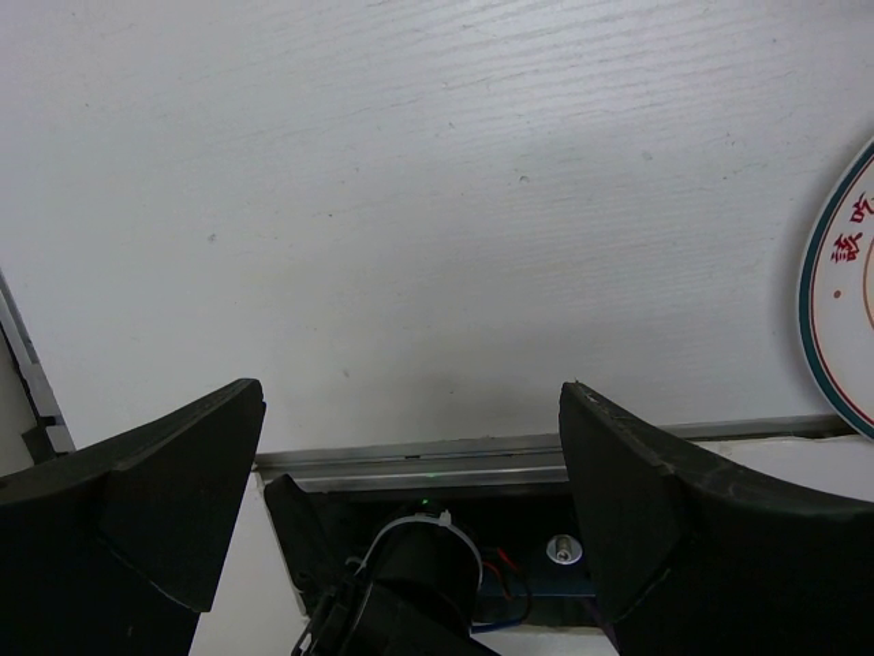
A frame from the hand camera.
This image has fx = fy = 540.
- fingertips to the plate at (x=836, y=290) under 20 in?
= yes
